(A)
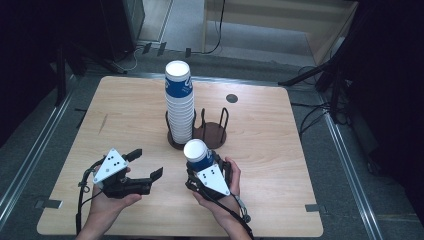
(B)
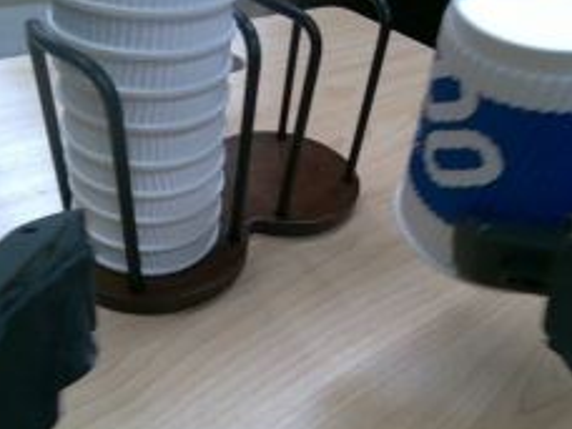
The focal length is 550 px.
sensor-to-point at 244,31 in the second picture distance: 0.246 m
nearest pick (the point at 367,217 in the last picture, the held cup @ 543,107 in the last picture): The held cup @ 543,107 in the last picture
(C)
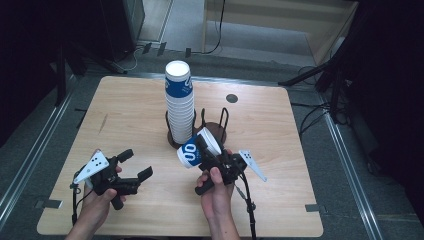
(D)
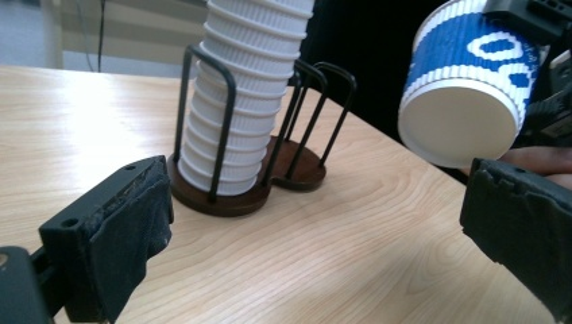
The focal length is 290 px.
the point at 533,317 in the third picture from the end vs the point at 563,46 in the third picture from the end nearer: The point at 563,46 in the third picture from the end
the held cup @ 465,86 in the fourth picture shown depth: 0.139 m
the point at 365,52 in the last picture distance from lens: 1.175 m
